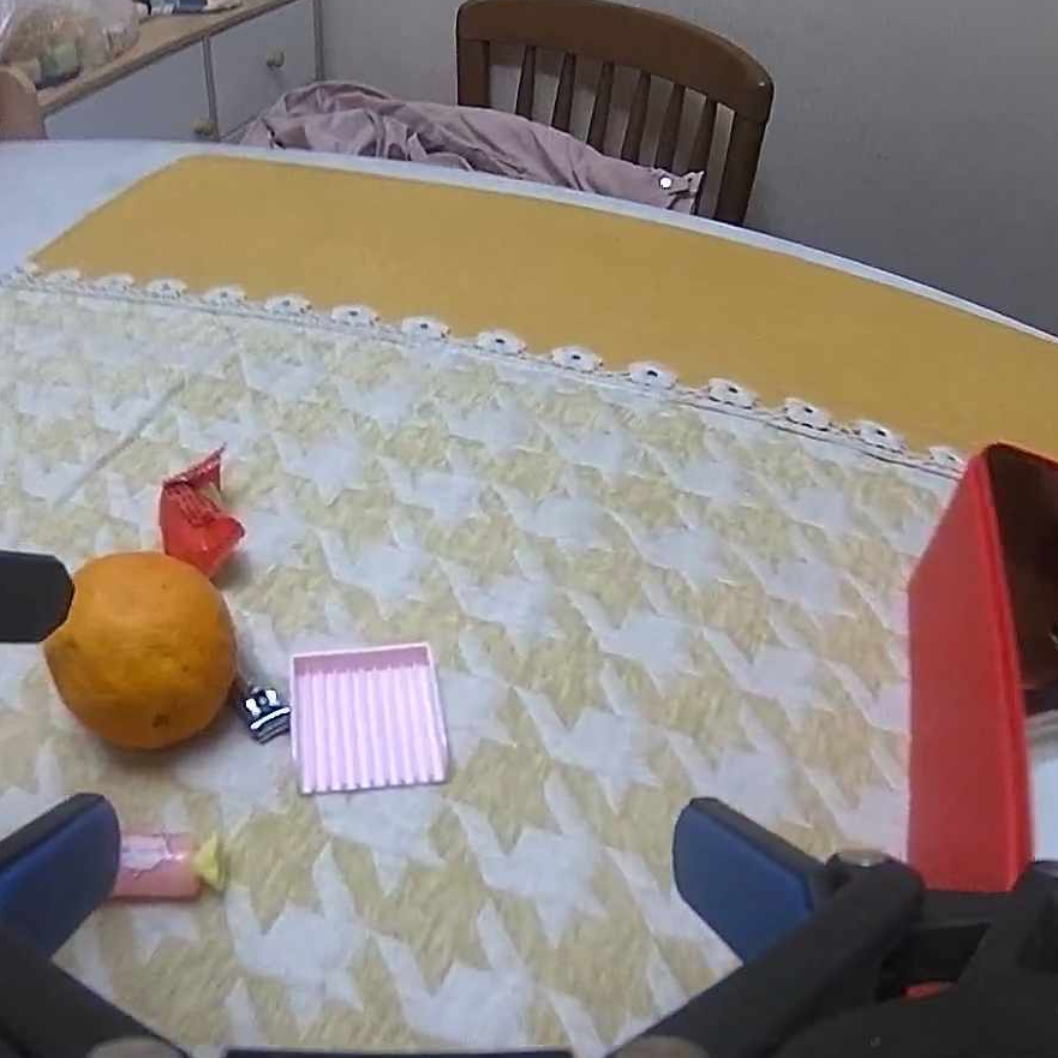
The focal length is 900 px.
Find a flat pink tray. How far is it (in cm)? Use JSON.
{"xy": [374, 721], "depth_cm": 25.9}
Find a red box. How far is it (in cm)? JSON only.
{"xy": [968, 691], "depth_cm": 21.3}
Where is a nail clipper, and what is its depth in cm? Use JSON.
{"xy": [266, 711], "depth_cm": 25.5}
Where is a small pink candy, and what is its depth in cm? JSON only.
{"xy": [163, 865], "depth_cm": 21.4}
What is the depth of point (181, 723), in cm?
23.4
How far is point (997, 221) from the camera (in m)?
0.930
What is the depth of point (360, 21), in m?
1.060
